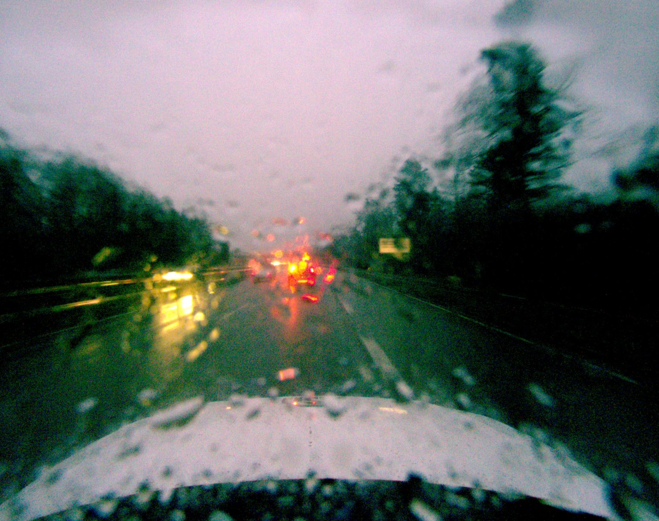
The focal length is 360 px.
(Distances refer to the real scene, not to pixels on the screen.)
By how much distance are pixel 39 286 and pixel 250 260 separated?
1863 cm

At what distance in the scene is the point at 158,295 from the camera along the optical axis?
15.9 meters

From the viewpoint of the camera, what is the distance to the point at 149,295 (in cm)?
1580

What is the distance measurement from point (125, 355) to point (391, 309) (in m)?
39.0

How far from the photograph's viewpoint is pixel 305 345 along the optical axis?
260 inches

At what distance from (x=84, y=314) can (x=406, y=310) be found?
36.8 m

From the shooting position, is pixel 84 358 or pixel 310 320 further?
pixel 310 320

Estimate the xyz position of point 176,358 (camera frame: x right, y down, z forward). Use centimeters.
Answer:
(-253, 159, 583)

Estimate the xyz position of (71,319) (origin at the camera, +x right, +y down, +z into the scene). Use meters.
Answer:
(-7.37, 1.67, 9.92)

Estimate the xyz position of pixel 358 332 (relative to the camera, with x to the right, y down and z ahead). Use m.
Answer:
(0.58, 1.47, 7.52)

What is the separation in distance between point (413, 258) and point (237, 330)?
3730cm

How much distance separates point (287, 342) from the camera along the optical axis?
6521 millimetres

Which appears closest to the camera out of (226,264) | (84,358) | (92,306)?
(84,358)

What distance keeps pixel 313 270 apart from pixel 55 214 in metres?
26.0

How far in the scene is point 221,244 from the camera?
94.0 feet

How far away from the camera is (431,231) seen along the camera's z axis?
140 feet

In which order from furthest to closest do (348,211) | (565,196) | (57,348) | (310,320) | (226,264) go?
(348,211) → (226,264) → (565,196) → (310,320) → (57,348)

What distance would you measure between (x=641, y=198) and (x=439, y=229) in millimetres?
28230

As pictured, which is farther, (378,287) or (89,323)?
(378,287)

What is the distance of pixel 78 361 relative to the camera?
564 centimetres

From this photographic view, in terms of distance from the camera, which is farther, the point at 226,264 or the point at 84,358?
the point at 226,264

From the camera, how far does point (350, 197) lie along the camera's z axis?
43129 millimetres

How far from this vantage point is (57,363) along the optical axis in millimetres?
5244
